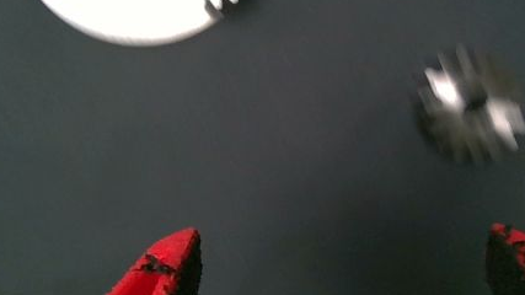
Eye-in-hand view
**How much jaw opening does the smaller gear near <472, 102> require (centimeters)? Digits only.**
4.8

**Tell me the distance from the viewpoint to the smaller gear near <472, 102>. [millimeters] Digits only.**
225

